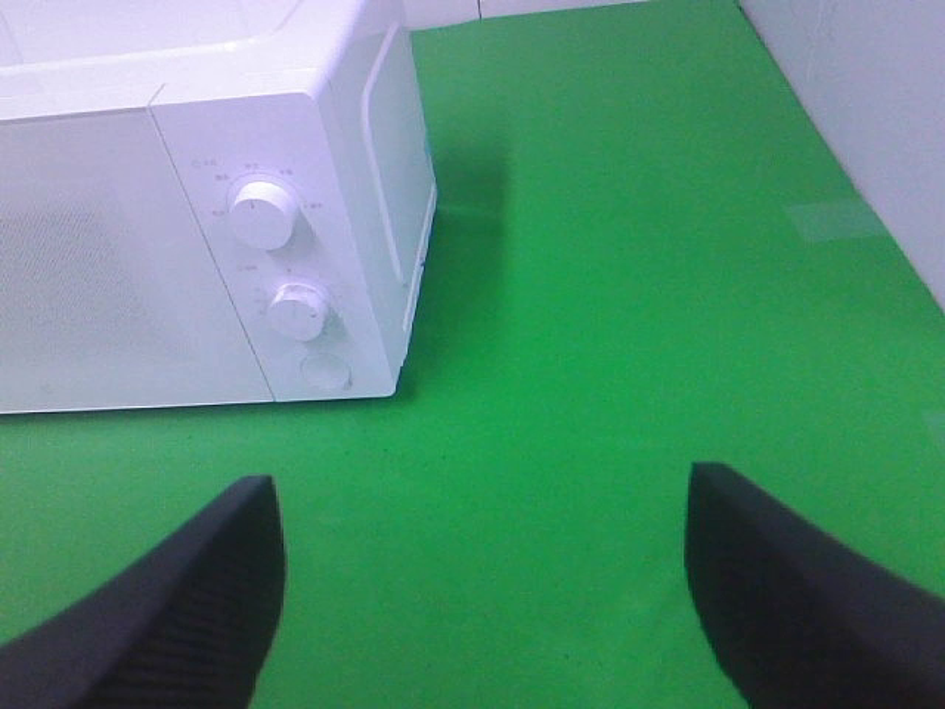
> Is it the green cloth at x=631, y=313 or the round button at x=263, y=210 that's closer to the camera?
The round button.
